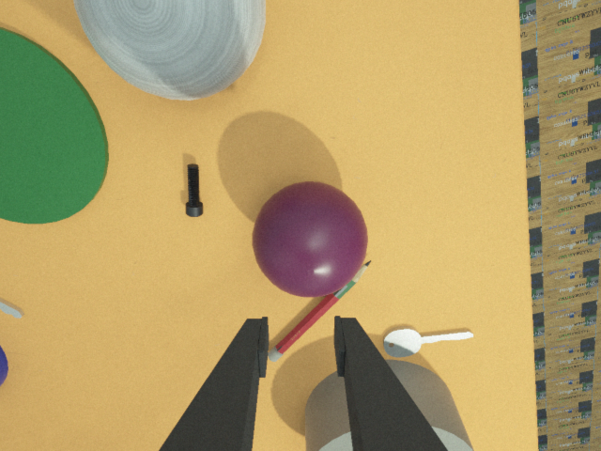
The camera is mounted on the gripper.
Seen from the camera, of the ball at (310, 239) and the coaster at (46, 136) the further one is the coaster.
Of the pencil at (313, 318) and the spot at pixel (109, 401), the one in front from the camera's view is the pencil at (313, 318).
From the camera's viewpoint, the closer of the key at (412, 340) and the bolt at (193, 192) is the bolt.
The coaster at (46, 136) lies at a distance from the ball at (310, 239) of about 14.4 centimeters.
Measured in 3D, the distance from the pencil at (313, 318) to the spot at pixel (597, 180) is 133.4 centimeters.
